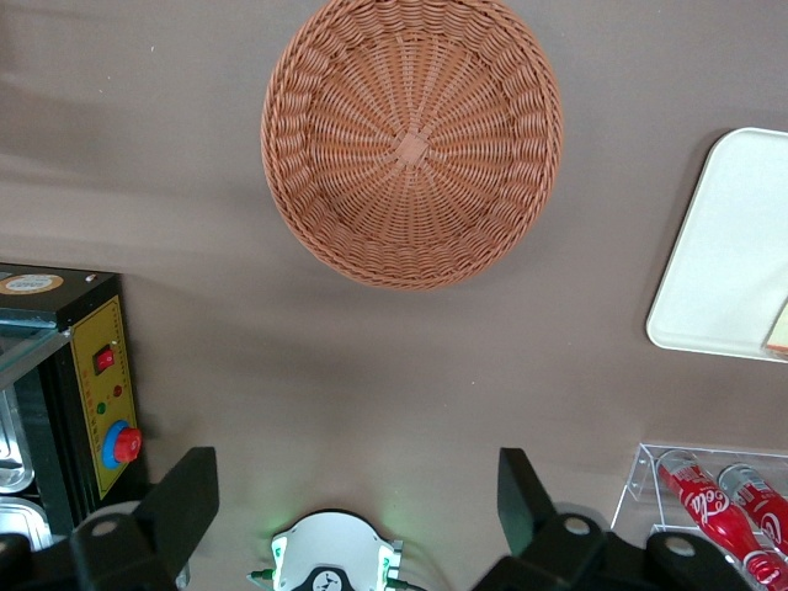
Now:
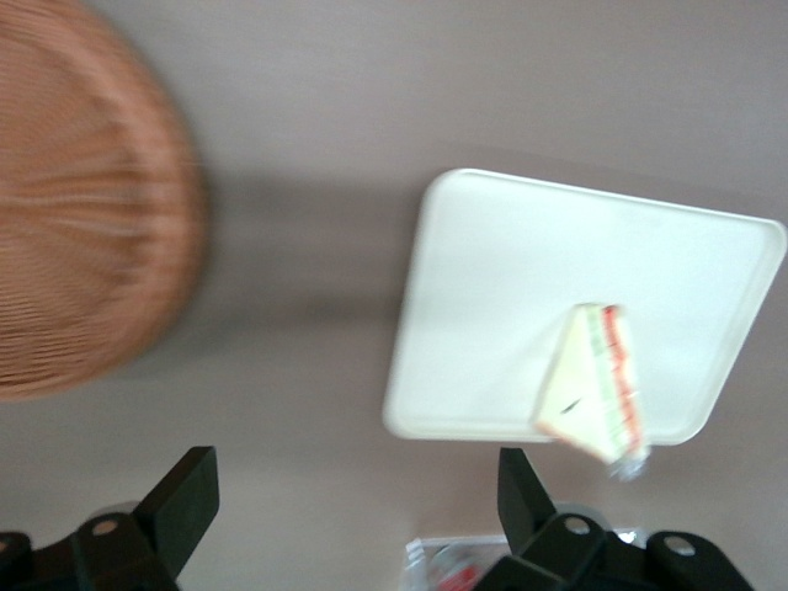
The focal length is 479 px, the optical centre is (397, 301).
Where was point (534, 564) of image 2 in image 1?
on the gripper
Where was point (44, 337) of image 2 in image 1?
[430, 249]
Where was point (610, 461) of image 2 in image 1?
out of view
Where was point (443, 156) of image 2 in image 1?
[731, 118]
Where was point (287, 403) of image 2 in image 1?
[572, 313]
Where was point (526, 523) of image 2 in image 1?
on the gripper
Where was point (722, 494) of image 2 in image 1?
out of view
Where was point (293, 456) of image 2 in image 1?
[567, 357]
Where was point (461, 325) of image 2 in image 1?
[719, 257]
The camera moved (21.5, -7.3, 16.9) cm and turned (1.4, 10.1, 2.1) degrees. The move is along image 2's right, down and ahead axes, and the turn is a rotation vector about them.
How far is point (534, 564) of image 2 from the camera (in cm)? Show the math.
In image 1: it moves with the camera, so can't triangulate
Depth by eye: about 8.8 cm
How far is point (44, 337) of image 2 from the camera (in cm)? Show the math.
In image 1: (430, 249)
Lens distortion: small
Corrected for the turn = (430, 249) rotated by (-1.4, -10.1, -2.1) degrees = (344, 261)
Parallax in x = 344 - 44 = 300 px
Pixels from centre = 344 - 397 = -53 px
Depth = (focal length * move right - pixels from centre * move ahead) / parallax = (479 * 21.5 - (-53) * 16.9) / 300 = (10298.5 - (-895.7)) / 300 = 11194.2 / 300 = 37.3 cm
